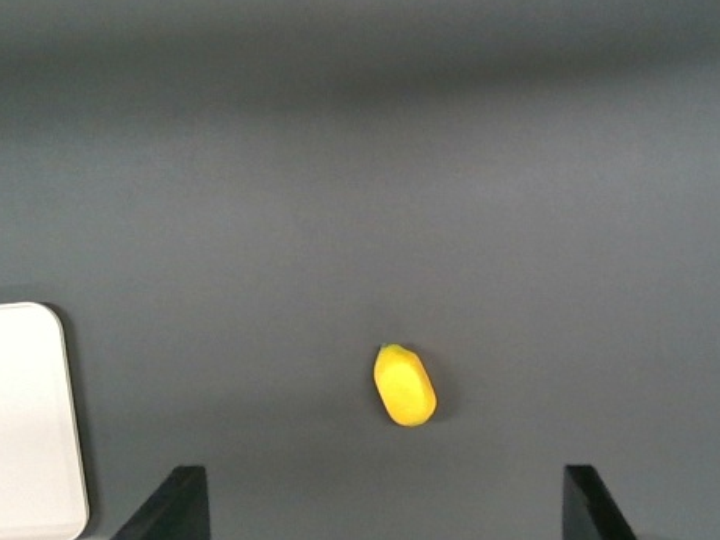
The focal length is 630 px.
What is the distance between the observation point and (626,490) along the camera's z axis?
0.590m

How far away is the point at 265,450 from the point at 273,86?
1.149 ft

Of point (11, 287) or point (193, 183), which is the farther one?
point (11, 287)

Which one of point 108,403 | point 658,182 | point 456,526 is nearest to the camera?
point 658,182

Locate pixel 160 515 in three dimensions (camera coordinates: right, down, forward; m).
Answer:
(-0.038, 0.047, 0.124)

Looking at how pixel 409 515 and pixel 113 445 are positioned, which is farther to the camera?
pixel 113 445

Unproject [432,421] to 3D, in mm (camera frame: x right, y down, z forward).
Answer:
(70, 146, 594)

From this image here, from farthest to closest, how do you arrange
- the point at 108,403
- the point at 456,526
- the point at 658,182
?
the point at 108,403, the point at 456,526, the point at 658,182

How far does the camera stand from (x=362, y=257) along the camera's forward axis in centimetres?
58.9

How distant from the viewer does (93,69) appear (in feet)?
2.027

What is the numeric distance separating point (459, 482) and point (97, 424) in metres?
0.364

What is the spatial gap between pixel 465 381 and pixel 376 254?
0.147 meters

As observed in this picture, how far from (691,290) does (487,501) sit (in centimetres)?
27.6

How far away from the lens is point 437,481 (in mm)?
599

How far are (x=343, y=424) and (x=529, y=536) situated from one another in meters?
0.209

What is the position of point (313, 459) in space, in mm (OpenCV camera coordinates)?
(-44, 185, 617)

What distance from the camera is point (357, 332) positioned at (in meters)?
0.597

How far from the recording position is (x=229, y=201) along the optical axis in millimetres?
605

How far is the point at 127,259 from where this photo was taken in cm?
62.9

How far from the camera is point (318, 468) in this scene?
2.025ft

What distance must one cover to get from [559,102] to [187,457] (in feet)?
1.681

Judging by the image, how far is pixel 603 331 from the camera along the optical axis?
0.559 metres
